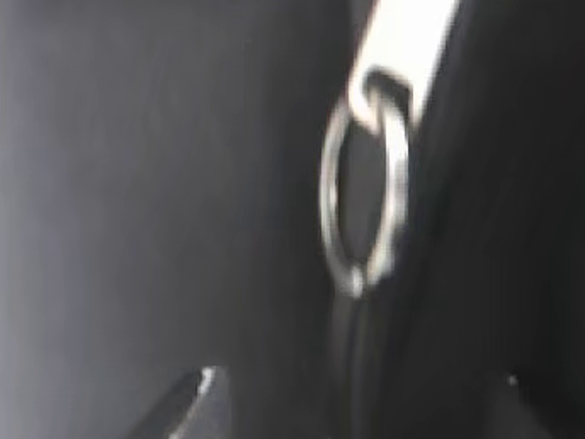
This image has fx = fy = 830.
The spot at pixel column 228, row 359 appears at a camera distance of 14.1 centimeters.
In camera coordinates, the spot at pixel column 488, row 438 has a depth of 11.4 centimeters.
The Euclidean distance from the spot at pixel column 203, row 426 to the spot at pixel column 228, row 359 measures 4.0 centimeters.
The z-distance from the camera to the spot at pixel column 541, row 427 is 9.6 centimeters.
